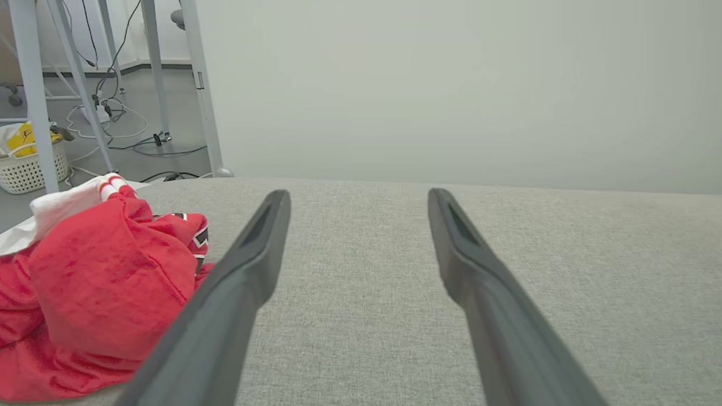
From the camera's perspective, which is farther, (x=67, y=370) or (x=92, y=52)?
(x=92, y=52)

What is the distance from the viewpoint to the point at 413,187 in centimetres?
47.6

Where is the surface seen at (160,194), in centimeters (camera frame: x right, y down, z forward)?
(-27.1, -1.2, 44.9)

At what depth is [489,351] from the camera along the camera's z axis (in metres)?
0.07

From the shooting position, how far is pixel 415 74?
0.61 meters

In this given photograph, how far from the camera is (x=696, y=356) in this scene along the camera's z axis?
25.4cm

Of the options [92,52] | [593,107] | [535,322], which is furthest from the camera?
[92,52]

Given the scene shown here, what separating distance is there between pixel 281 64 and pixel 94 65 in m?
2.47

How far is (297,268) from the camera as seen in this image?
0.32 metres

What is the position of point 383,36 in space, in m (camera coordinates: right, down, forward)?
(0.039, -0.293, 0.579)

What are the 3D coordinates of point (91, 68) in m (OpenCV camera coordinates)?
(-1.922, -0.955, 2.235)

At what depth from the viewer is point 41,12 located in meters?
1.94

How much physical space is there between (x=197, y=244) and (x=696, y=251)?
19.15 inches

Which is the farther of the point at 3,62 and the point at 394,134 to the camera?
the point at 3,62

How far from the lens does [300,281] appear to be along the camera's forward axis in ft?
1.00

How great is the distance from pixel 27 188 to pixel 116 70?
1268 mm

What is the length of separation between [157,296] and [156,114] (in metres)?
1.99

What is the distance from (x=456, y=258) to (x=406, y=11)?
0.58 m

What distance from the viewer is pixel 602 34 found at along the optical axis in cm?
55.1

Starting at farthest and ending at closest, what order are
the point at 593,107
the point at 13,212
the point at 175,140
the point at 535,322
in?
the point at 175,140, the point at 13,212, the point at 593,107, the point at 535,322

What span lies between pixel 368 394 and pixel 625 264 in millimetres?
277

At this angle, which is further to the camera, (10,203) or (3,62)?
(3,62)

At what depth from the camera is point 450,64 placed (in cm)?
59.7
